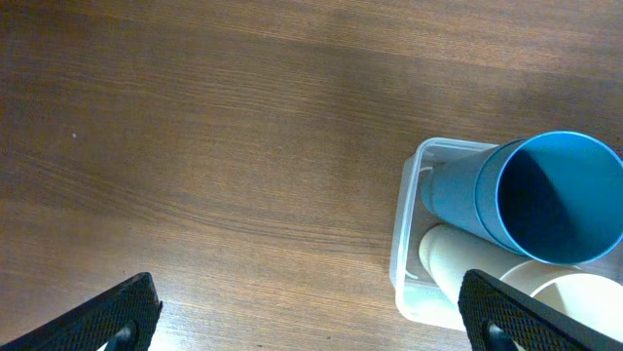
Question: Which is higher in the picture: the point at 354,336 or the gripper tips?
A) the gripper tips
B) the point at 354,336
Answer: A)

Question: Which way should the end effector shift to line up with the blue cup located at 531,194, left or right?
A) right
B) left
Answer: A)

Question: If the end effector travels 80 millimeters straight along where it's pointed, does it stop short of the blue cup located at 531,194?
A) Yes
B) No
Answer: A)

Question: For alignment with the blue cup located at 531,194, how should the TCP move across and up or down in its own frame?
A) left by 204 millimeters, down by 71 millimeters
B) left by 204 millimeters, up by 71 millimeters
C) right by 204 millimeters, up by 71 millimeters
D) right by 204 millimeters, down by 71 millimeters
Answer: D)

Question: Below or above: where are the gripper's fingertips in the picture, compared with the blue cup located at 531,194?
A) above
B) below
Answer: B)

